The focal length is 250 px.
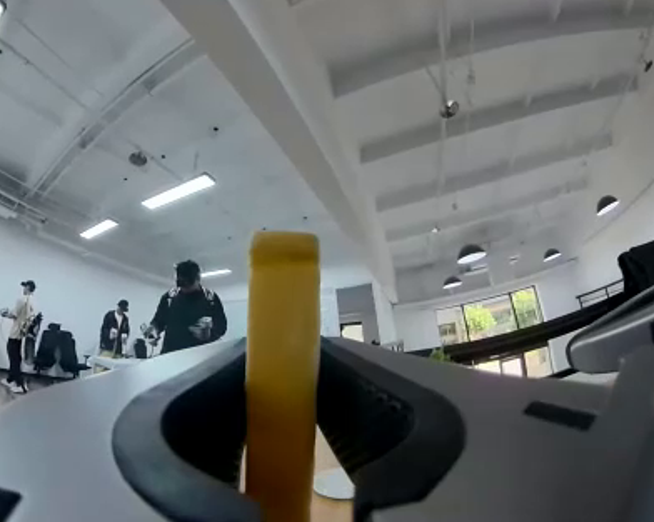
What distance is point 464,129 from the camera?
10.616 ft

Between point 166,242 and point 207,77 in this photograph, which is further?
point 166,242

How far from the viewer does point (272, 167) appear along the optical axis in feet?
11.95

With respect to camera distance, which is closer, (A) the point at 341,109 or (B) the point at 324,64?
(B) the point at 324,64

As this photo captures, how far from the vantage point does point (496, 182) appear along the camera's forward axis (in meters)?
4.45

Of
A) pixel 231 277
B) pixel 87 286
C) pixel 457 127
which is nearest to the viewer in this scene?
pixel 457 127

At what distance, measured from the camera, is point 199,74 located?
1.92m

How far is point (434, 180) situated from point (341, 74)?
9.779 feet

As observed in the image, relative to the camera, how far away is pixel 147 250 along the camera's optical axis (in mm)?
5169

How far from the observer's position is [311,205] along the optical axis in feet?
16.08

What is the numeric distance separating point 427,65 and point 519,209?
4.78m

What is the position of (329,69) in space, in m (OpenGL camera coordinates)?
(0.092, 2.024, -2.220)

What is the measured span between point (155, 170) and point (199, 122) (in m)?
1.30

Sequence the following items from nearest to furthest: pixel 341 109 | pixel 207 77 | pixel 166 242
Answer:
1. pixel 207 77
2. pixel 341 109
3. pixel 166 242

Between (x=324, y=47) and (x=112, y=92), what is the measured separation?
2286mm

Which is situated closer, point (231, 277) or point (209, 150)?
point (209, 150)

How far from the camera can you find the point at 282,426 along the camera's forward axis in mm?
80

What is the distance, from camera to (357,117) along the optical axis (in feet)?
9.88

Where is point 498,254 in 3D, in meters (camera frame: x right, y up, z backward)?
(4.493, 0.046, -6.202)

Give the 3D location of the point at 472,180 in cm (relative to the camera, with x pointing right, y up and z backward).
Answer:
(282.9, 142.4, -442.7)

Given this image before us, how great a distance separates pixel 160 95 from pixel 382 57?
8.229 feet

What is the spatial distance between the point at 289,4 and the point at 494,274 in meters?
7.05

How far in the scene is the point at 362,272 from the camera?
607.0cm
